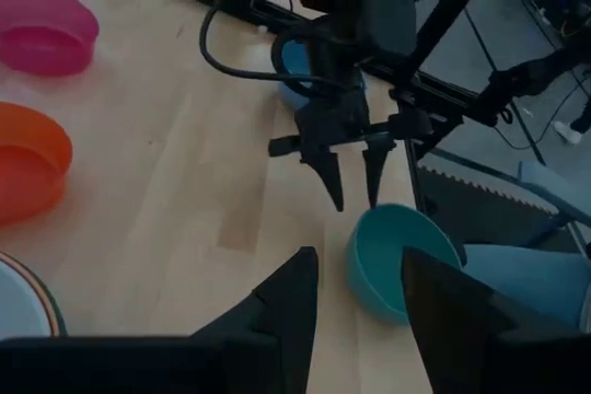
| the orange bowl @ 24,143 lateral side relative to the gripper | Left |
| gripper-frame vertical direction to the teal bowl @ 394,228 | Down |
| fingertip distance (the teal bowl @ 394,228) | 14 inches |
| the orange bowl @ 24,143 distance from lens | 14 inches |
